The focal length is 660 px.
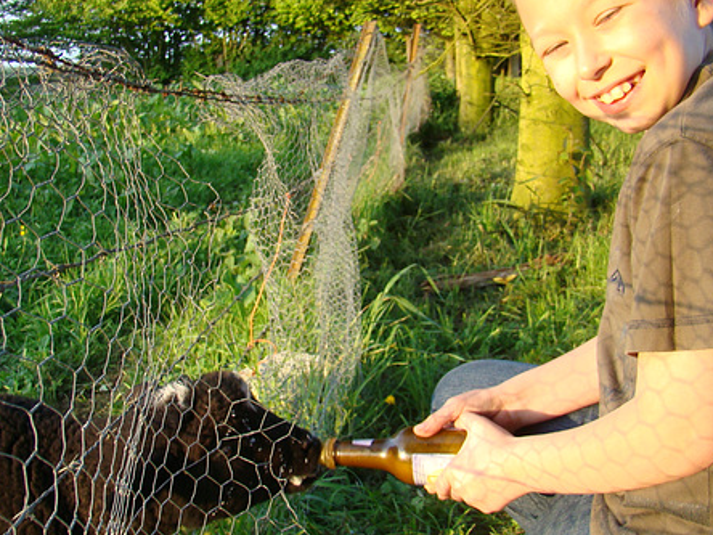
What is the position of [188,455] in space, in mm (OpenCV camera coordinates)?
(-515, 576, 2007)

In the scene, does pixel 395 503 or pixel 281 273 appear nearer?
pixel 395 503

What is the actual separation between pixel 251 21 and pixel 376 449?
2360 cm

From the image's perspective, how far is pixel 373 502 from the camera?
2.57 metres

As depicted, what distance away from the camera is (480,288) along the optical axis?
450 centimetres

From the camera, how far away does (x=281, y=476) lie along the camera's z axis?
2.09 metres

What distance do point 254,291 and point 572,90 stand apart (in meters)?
2.27

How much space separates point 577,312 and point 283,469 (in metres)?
2.37

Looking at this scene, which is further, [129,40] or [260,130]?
[129,40]

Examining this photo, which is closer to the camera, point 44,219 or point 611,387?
point 611,387

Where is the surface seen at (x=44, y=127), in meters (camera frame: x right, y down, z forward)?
(-0.77, -0.34, 1.59)

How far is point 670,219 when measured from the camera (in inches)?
44.6

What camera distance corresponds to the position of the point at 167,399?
2068mm

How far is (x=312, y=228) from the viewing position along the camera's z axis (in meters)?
3.26

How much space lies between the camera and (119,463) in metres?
1.90

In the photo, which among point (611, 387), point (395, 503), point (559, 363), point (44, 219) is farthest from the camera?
point (44, 219)

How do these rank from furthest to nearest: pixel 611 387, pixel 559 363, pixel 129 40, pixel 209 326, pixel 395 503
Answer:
pixel 129 40
pixel 209 326
pixel 395 503
pixel 559 363
pixel 611 387

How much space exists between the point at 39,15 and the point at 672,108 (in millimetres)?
30324

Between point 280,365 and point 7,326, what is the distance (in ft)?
5.53

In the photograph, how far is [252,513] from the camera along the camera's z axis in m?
2.35

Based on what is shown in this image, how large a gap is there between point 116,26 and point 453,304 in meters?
24.5

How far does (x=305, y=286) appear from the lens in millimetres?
3252

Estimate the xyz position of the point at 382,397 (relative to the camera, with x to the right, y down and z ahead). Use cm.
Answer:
(12, 61, 314)
